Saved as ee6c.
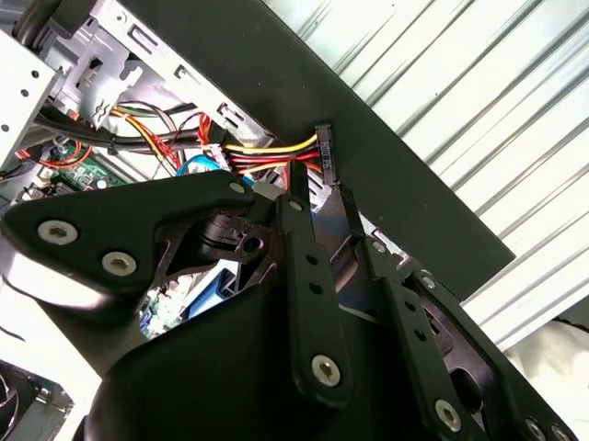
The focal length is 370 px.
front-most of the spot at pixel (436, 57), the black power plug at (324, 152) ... black power plug at (324, 152)
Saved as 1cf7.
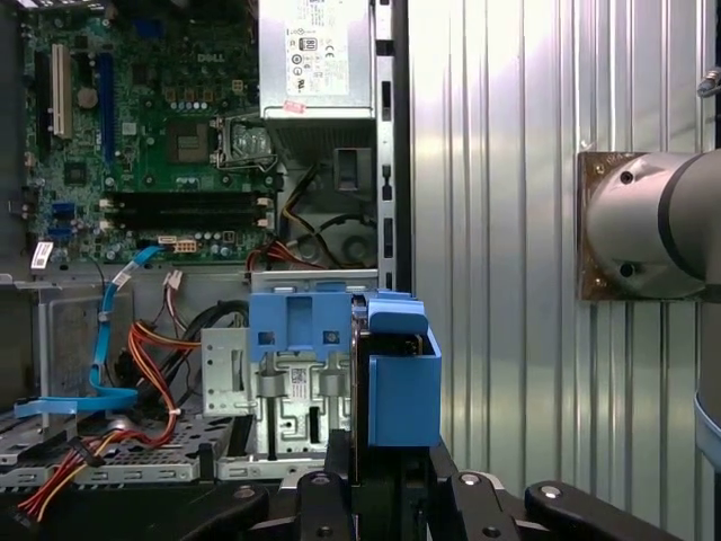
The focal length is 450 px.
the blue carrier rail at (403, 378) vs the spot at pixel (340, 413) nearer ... blue carrier rail at (403, 378)
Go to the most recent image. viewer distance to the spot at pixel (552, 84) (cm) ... 47.3
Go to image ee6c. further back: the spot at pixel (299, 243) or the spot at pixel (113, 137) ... spot at pixel (113, 137)
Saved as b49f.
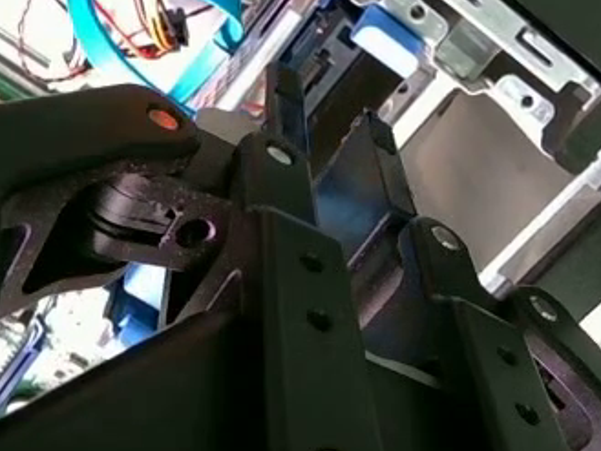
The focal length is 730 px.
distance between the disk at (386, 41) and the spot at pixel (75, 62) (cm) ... 18.1
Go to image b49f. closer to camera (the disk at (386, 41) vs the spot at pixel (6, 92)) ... disk at (386, 41)
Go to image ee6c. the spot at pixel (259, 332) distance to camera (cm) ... 7.5
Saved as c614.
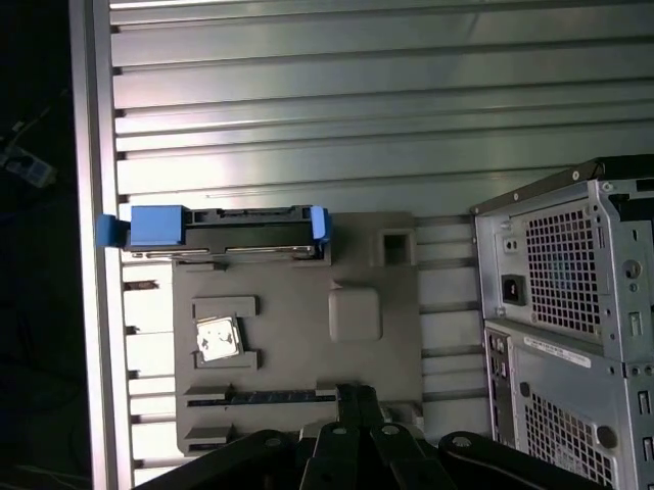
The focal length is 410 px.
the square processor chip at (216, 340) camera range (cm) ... 34.2
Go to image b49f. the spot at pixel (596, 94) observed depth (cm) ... 16.7
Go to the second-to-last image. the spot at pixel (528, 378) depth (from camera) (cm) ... 9.5
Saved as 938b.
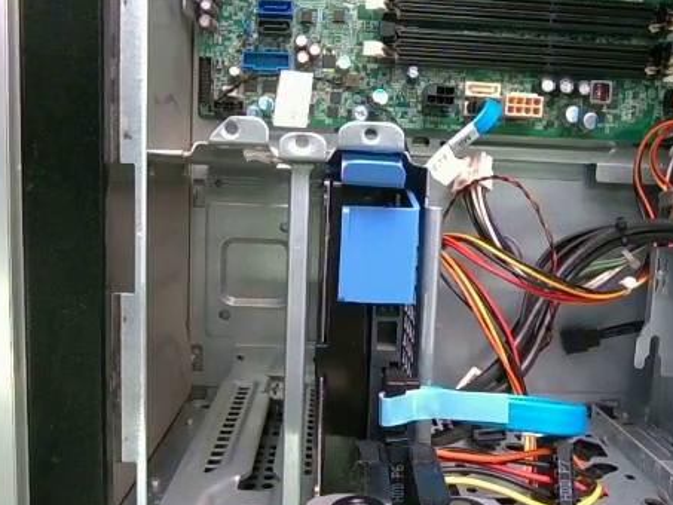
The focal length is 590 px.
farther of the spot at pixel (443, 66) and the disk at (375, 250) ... spot at pixel (443, 66)
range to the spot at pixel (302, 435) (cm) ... 16.7
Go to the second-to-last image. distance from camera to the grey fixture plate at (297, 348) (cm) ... 35.6
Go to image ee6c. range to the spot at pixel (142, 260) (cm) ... 7.1
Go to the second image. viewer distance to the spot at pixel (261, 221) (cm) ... 42.5
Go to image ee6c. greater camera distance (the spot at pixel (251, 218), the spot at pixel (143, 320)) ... spot at pixel (143, 320)
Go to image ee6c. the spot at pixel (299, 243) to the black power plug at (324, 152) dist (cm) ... 6.0
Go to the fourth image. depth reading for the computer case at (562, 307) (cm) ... 26.2
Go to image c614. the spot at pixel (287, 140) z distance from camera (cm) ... 37.0
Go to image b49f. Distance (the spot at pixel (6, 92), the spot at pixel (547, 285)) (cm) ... 24.1
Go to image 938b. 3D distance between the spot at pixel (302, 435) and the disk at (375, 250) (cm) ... 5.7
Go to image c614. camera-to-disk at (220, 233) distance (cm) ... 21.1
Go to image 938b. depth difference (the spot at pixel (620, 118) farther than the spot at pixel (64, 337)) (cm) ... 14.8
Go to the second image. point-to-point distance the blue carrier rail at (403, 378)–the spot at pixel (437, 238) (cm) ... 36.2
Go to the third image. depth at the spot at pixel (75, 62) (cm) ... 30.0
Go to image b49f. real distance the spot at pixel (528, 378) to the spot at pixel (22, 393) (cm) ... 35.2
